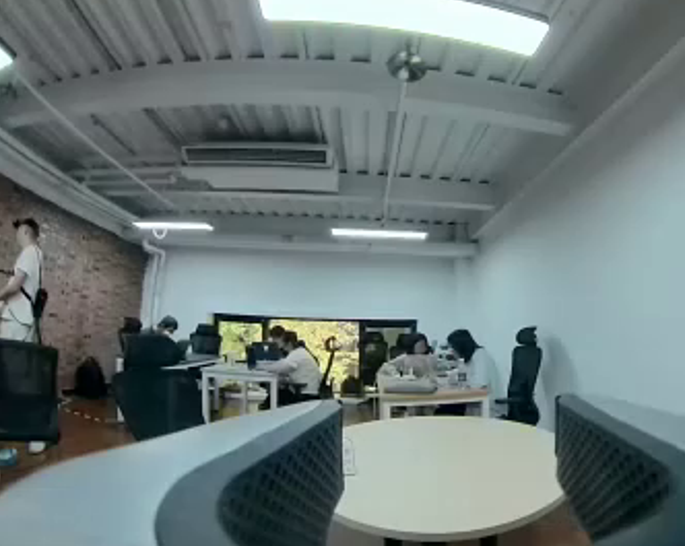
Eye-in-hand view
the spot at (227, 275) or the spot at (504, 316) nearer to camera The spot at (504, 316)
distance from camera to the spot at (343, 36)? Around 1.67 m
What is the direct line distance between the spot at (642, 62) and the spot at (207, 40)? Around 2.70 m
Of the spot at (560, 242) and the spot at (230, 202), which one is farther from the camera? The spot at (230, 202)
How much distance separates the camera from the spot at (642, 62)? Around 0.93 m
